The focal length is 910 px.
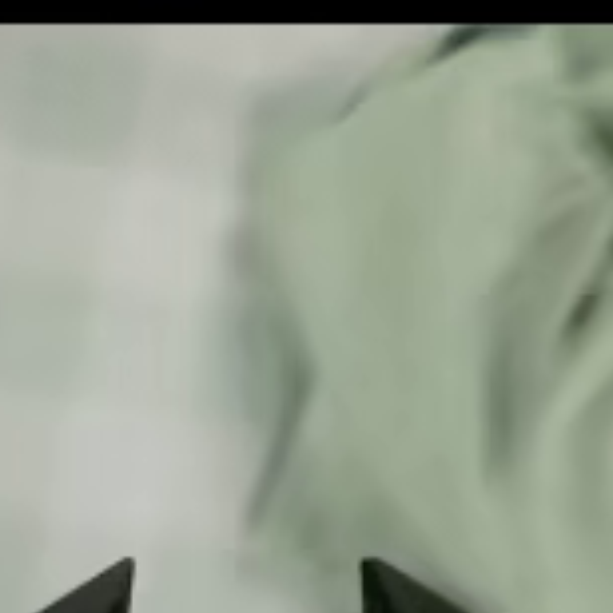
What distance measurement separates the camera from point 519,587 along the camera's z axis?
0.34 metres

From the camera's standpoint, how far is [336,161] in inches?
13.98

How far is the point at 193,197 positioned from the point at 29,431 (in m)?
0.10

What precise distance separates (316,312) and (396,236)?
0.04 meters

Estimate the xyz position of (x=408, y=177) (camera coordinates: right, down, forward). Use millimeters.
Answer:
(38, -49, 358)

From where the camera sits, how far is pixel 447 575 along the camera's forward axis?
0.33m

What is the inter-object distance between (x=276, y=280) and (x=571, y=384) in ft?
0.39

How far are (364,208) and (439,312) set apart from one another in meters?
0.05

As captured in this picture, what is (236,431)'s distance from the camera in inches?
13.01

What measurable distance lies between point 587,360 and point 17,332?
0.21 metres

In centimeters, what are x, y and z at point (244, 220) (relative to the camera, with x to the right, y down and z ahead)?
(-2.3, -3.2, 34.5)

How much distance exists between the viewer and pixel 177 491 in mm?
322

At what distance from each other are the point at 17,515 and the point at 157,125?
0.15m

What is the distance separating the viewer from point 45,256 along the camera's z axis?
0.33m

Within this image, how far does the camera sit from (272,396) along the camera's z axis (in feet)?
1.10

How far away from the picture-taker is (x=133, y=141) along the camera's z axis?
34.1cm

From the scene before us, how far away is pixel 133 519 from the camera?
0.32 metres

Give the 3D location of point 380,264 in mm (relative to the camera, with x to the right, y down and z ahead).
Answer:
(28, -16, 352)
